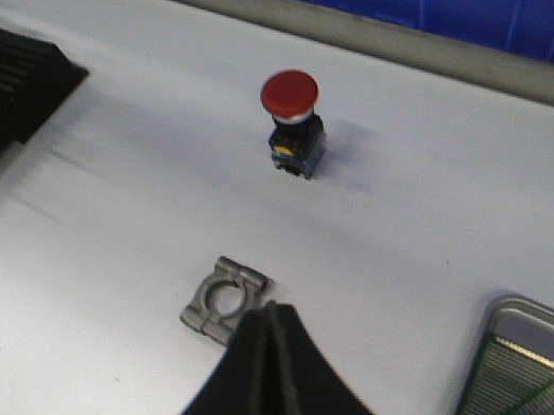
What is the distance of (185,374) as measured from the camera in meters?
0.333

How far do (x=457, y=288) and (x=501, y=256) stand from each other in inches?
1.48

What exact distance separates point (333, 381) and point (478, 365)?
260mm

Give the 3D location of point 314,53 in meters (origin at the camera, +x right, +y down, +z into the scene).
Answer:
(0.033, -0.136, 0.461)

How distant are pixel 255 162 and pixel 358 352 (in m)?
0.166

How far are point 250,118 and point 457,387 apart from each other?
0.252 metres

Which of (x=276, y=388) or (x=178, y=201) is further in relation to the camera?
(x=178, y=201)

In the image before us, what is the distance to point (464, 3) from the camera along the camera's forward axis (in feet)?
1.218

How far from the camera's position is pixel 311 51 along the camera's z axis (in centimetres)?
46.3

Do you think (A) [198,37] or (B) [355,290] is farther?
(A) [198,37]

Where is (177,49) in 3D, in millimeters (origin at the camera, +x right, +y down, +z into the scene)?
(-94, -150, 490)

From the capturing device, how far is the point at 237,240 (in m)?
0.377

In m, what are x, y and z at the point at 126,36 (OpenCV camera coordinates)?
(-0.148, -0.168, 0.510)

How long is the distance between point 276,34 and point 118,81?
0.152 meters

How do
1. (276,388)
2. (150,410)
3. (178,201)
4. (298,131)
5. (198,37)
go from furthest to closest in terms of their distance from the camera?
(198,37) > (178,201) > (298,131) > (150,410) > (276,388)

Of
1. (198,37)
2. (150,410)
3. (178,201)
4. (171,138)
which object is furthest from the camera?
(198,37)

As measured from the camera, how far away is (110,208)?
407mm

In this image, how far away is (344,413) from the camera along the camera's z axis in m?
0.074

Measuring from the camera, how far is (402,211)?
1.219 ft

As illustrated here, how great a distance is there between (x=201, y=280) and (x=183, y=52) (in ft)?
0.769

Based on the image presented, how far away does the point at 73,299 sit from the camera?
1.214ft

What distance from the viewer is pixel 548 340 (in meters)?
0.314

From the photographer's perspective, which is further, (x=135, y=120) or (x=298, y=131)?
(x=135, y=120)
